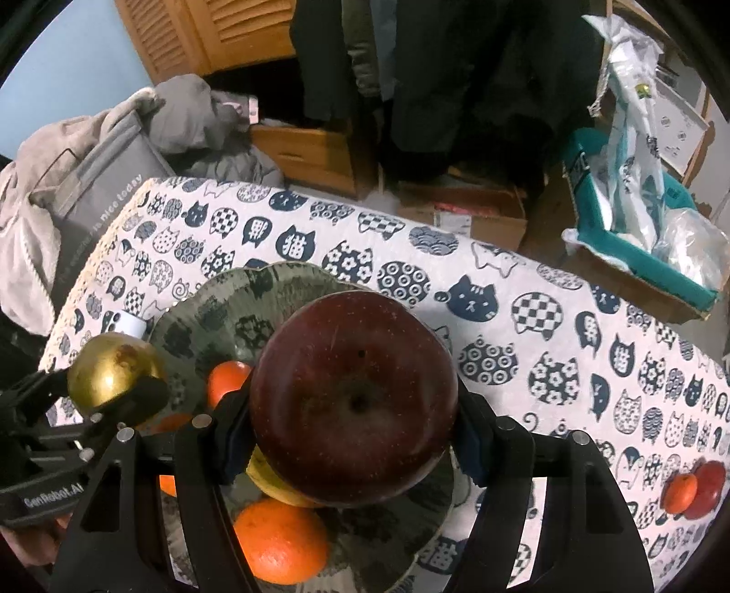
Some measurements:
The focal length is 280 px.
What's the distance from my viewpoint to the surface at (336, 111)?
A) 41 cm
B) 80 cm
Answer: A)
What's the distance from my viewpoint to the surface at (306, 103)?
A) 14 cm
B) 42 cm
C) 24 cm
D) 8 cm
Answer: B)
What's the distance from my viewpoint to the surface at (168, 234)?
A) 29 cm
B) 18 cm
Answer: A)
What's the distance from my viewpoint to the surface at (583, 351)?
A) 24 cm
B) 15 cm
Answer: B)
